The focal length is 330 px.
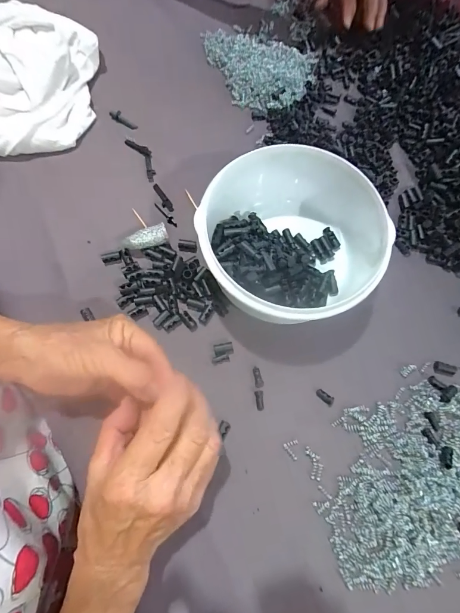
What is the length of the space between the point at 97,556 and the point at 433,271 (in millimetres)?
387

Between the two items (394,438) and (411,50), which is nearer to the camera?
(394,438)

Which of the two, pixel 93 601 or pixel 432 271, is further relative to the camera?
pixel 432 271

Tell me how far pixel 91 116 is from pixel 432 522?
539mm

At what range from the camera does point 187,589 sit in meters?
0.267

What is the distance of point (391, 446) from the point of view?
302mm

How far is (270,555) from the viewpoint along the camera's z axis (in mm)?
277

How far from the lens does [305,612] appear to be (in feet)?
0.874

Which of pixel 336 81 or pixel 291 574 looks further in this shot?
pixel 336 81

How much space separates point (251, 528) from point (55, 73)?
503 mm

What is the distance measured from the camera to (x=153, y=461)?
0.208 meters

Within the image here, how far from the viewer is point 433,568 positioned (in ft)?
0.893

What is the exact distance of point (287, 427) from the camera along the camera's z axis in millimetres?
305

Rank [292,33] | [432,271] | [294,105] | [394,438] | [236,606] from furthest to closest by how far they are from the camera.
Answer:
[292,33] → [294,105] → [432,271] → [394,438] → [236,606]

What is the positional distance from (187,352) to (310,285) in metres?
0.138

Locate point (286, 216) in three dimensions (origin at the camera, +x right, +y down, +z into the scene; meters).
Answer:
(0.063, -0.100, 0.370)

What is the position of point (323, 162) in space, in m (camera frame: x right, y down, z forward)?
(0.086, -0.134, 0.308)

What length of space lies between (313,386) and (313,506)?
101 mm

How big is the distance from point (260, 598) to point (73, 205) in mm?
487

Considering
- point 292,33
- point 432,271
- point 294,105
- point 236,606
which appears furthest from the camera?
point 292,33

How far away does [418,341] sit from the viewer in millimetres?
334

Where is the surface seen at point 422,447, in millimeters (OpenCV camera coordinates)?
(172, 127, 299)

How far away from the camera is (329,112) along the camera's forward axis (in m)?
0.410
